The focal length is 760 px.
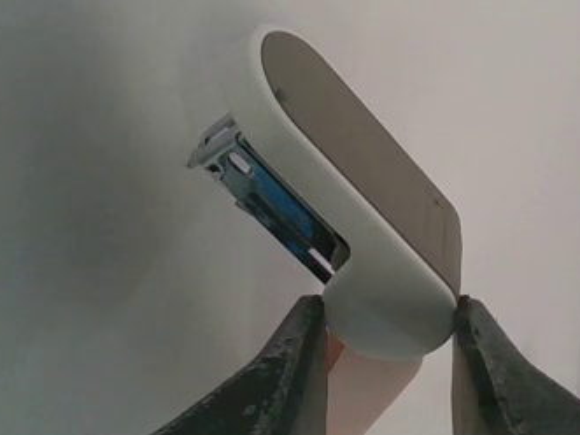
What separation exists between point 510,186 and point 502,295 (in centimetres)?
6.5

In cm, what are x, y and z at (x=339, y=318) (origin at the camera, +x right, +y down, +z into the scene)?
(1.0, 1.9, 14.0)

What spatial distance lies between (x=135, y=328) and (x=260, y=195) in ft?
0.124

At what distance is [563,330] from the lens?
601 mm

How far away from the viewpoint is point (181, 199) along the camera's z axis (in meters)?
0.154

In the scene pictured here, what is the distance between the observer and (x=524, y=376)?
0.315 ft

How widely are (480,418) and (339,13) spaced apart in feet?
0.418

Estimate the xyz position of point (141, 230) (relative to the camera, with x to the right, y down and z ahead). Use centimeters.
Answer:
(-2.7, 0.3, 14.6)

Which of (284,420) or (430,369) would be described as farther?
(430,369)

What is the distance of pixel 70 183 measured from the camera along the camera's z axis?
0.425 feet

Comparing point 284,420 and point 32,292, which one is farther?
point 32,292

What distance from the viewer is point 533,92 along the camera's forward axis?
1.224 feet

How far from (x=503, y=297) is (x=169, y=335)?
279 mm

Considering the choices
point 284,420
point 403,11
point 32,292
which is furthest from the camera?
point 403,11

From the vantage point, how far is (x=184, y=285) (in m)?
0.160

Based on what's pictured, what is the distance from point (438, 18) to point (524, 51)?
0.114 meters

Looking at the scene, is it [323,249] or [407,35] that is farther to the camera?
[407,35]

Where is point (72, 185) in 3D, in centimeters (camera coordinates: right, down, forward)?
(-3.5, -0.5, 13.0)

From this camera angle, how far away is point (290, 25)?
0.569ft

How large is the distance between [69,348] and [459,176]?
0.196 m

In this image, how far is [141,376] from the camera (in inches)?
6.08

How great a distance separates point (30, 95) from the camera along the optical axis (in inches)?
4.71

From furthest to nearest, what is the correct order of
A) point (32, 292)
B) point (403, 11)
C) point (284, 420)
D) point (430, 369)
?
point (430, 369) > point (403, 11) > point (32, 292) > point (284, 420)
